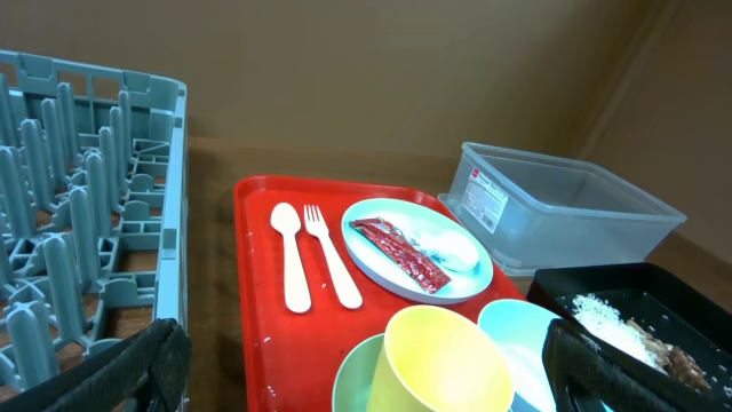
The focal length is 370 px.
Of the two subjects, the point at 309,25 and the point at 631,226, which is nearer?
the point at 631,226

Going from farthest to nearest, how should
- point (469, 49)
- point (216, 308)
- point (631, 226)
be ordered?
point (469, 49) > point (631, 226) > point (216, 308)

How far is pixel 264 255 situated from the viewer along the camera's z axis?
1.219ft

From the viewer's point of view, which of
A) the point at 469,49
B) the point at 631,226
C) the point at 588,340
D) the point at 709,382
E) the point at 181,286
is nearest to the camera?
the point at 588,340

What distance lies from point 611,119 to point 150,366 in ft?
3.46

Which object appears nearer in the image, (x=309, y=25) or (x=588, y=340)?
(x=588, y=340)

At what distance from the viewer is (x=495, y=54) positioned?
70.1cm

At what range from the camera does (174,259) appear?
203 millimetres

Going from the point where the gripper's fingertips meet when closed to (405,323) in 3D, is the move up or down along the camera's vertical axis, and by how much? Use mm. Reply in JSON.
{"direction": "down", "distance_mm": 38}

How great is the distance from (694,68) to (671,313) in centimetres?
55.9

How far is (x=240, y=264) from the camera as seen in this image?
335mm

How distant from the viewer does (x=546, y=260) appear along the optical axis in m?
0.49

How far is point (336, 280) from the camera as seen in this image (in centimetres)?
36.1

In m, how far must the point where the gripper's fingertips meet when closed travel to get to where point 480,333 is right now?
0.16

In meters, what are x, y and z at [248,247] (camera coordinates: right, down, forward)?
(-0.119, 0.041, 0.375)

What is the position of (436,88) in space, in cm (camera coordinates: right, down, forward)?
(13.0, -22.1, 69.3)

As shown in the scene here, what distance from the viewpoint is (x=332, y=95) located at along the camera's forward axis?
0.62 meters

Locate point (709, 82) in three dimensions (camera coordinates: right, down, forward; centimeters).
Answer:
(67.8, -24.5, 72.6)

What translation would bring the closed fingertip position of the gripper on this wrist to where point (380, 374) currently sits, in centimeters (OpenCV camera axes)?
(0.8, 5.9, 11.0)

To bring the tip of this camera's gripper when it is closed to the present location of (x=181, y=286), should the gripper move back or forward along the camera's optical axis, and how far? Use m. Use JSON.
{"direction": "forward", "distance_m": 0.114}

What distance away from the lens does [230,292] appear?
323 millimetres

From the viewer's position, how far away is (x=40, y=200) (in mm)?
329

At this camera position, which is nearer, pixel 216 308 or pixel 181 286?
pixel 181 286

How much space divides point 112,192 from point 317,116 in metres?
0.36

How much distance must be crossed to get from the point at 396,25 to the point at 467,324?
0.52 m

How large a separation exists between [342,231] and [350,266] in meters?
0.05

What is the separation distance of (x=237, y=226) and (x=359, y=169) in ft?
0.92
